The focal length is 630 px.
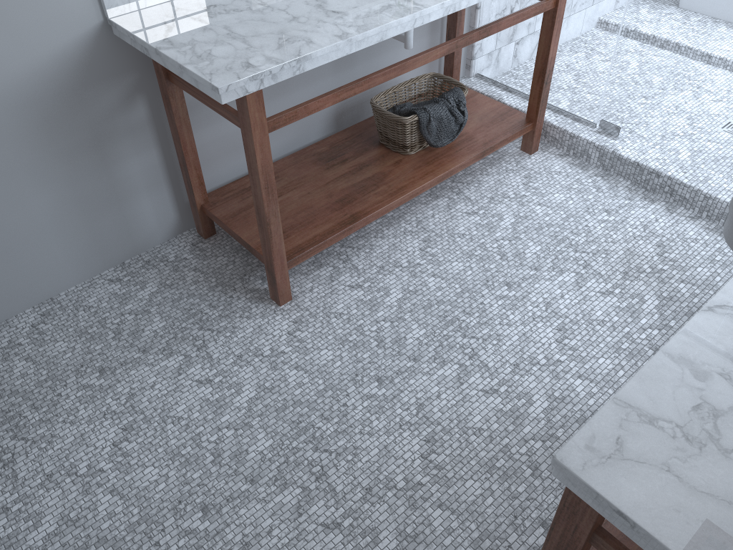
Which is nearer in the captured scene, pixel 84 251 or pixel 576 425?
pixel 576 425

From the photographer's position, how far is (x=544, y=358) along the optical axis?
205 centimetres

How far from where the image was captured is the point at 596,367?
201cm

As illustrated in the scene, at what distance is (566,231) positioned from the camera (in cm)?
251

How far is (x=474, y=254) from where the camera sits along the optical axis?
242cm

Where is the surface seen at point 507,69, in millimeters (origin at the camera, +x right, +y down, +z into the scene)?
(1207, -1766, 5447)

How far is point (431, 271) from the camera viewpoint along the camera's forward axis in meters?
2.35

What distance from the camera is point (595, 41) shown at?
16.7ft

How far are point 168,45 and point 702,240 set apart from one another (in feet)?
6.68

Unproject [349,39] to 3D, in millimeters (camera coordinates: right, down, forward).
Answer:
(-47, -662, 1786)

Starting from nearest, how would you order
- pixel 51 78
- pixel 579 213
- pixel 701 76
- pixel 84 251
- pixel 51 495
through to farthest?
pixel 51 495
pixel 51 78
pixel 84 251
pixel 579 213
pixel 701 76

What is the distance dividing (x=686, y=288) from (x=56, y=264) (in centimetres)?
224

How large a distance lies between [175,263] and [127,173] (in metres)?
0.38

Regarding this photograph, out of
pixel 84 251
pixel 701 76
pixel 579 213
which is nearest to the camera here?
pixel 84 251

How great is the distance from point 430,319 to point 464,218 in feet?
1.93

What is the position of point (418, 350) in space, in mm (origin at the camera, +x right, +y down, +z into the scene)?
(170, 248, 2080)

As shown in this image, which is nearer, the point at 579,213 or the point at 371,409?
the point at 371,409

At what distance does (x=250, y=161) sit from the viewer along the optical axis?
1.86m

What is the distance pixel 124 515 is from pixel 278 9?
1521mm

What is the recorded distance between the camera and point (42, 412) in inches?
76.1

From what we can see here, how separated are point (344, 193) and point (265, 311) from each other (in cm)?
57

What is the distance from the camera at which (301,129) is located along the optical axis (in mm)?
2701

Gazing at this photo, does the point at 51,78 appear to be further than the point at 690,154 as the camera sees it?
No
